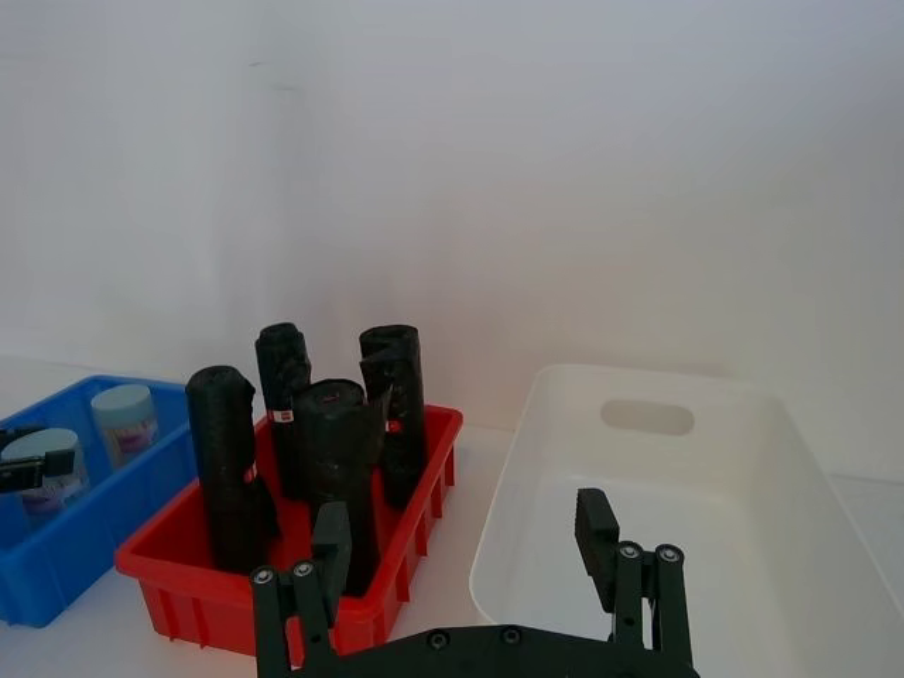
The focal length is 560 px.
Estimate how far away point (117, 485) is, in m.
0.42
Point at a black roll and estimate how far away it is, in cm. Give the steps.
Position in the image: (240, 509)
Endpoints: (200, 475), (254, 465)
Span in the image = sqrt((254 - 200)**2 + (475 - 465)**2) = 55 px
Real span ~ 3.6 cm
Distance from the camera = focal length * real span / span in the image = 560 * 3.6 / 55 = 36.7 cm
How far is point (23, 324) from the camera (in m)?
0.77
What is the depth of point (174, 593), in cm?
33.3
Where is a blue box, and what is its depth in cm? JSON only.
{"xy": [48, 564], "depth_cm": 36.9}
